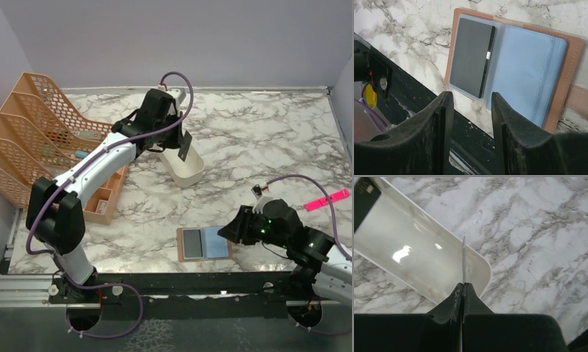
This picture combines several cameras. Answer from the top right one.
Q: tool tip to the dark card at column 471, row 55, distance please
Report lengths in inches. Number only.
A: 4.3
Q: Could you estimate how far the snap strap at column 587, row 105 is from the camera? Report lengths in inches. Number only.
A: 7.2
Q: At what distance from the camera does the holder at column 570, row 60 appear? Report lengths in inches. Number only.
A: 7.1
Q: Is the snap strap at column 587, row 105 to the gripper's left or to its right?
A: right
Q: Which way to the holder at column 570, row 60 from the tool tip, left or right?
A: right
